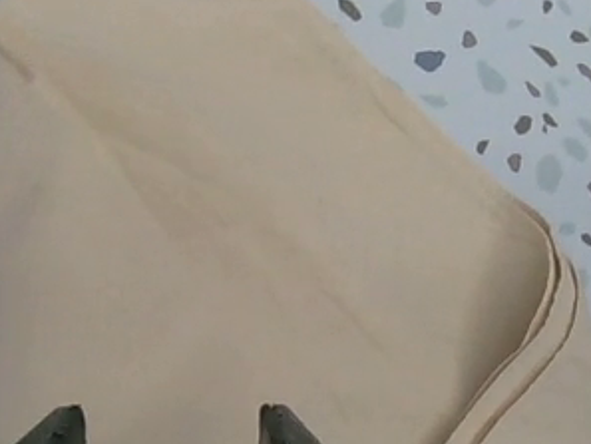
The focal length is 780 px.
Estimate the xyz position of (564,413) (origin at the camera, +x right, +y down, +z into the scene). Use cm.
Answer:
(12.3, 8.8, 36.2)

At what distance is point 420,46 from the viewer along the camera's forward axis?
0.394 metres

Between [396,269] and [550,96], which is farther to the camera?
[550,96]

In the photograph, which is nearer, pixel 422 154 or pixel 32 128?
pixel 32 128

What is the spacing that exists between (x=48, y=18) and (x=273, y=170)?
109mm

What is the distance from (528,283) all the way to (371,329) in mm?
93

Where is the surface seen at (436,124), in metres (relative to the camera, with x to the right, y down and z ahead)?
(0.067, -0.046, 0.385)

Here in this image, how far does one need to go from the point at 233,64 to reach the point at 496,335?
0.171 meters

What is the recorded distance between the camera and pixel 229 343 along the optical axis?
0.991 ft

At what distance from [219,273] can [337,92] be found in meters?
0.107

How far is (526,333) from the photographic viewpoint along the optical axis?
1.231 ft

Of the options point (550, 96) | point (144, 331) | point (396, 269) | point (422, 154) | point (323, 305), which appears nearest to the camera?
point (144, 331)

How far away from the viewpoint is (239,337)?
305 mm

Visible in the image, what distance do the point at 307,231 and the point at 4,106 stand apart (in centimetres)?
13.2

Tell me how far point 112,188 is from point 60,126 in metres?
0.031

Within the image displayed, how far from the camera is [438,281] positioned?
0.359 m

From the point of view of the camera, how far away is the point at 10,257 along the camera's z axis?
27.1 centimetres

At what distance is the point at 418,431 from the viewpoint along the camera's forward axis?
0.332 meters

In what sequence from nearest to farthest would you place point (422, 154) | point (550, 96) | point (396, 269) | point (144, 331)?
point (144, 331) < point (396, 269) < point (422, 154) < point (550, 96)

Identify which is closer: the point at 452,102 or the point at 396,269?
the point at 396,269

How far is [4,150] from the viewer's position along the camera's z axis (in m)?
0.281

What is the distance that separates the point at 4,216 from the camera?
0.901 ft

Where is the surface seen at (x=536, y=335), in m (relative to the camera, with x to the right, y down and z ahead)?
(0.109, 0.052, 0.364)
